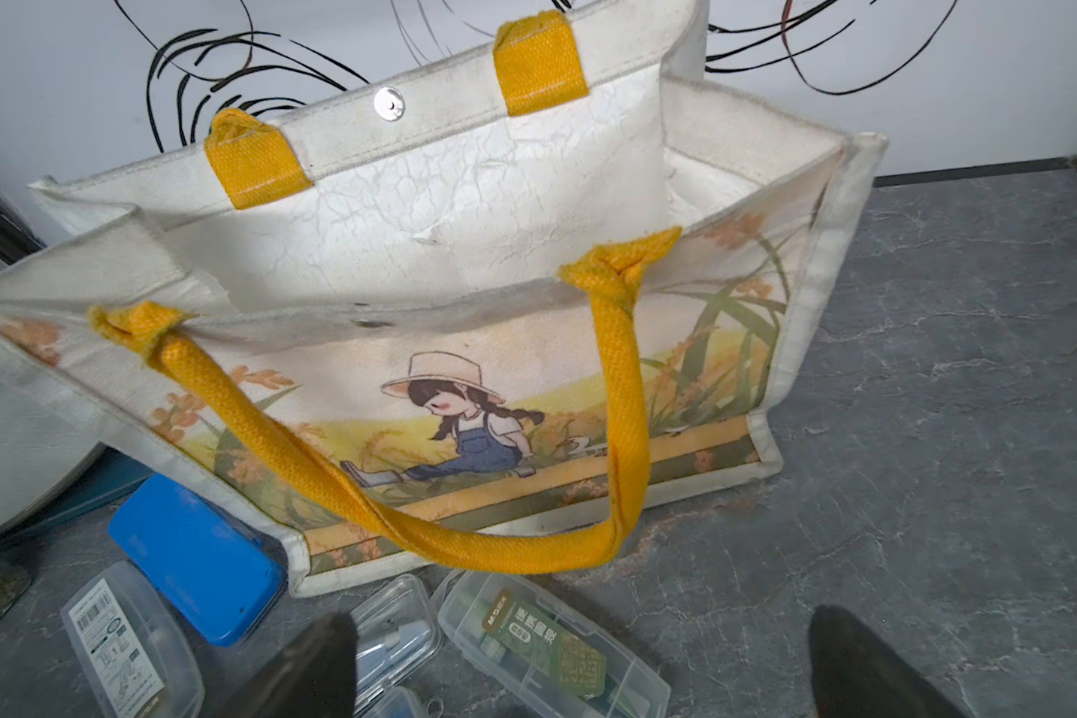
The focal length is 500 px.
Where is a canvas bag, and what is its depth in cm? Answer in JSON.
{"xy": [322, 268], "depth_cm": 26.4}
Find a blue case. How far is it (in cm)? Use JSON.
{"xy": [206, 563], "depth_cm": 33.2}
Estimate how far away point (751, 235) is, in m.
0.169
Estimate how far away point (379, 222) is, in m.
0.257
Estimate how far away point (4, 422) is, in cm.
45.7
